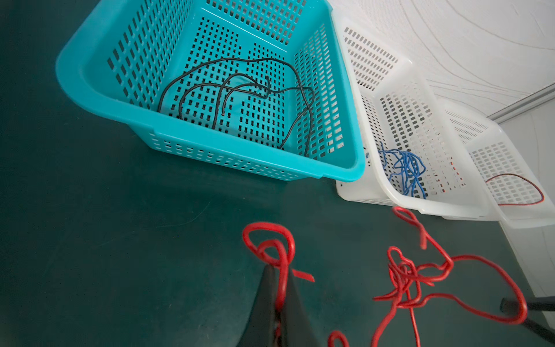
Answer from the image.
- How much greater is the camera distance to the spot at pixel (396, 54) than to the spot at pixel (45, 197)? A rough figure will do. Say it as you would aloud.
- Twenty-six centimetres
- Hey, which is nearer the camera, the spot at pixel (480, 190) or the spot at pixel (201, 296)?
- The spot at pixel (201, 296)
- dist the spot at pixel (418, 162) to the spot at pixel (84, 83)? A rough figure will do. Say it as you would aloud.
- Forty-nine centimetres
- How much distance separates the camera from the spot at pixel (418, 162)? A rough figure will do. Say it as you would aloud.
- Thirty-nine centimetres
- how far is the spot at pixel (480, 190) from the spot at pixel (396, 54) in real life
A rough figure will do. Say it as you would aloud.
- Thirty centimetres
